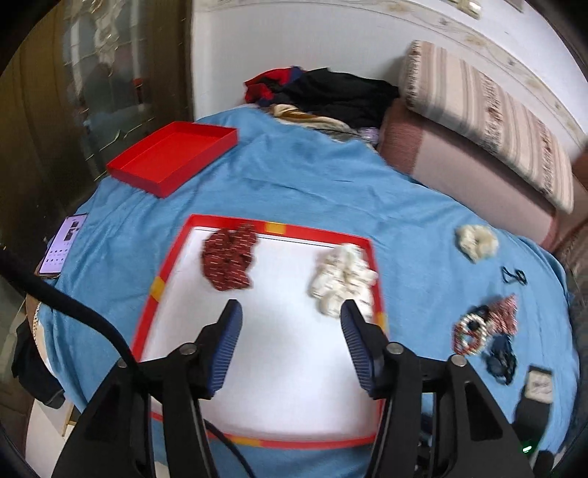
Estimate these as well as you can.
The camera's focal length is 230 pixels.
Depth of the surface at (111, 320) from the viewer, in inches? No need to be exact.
8 inches.
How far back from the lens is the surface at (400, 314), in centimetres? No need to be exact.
27 centimetres.
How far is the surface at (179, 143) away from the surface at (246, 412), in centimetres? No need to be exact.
56 centimetres.
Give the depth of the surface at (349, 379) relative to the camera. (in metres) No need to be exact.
0.20 metres.
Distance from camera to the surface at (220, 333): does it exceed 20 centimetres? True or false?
False.
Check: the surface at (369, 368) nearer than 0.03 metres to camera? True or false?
False.
